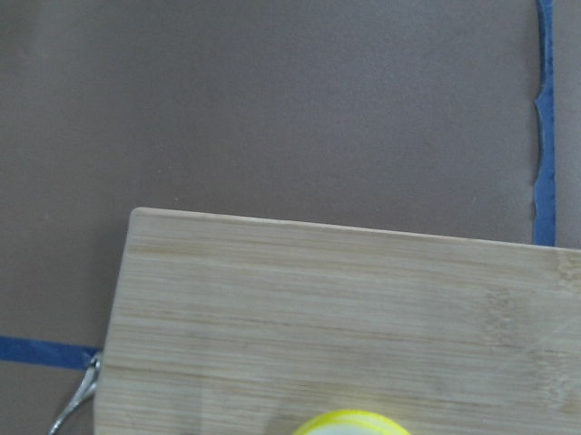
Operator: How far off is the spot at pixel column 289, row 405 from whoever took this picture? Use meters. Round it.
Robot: approximately 0.16 m
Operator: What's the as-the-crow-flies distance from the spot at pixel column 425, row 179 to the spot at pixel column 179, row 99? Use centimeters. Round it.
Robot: approximately 13 cm
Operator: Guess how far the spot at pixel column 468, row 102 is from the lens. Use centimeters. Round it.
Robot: approximately 21 cm
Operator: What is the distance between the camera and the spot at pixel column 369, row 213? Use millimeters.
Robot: approximately 197 mm
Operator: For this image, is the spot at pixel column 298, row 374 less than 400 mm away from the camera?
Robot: yes
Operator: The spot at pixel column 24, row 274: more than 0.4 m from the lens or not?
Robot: no
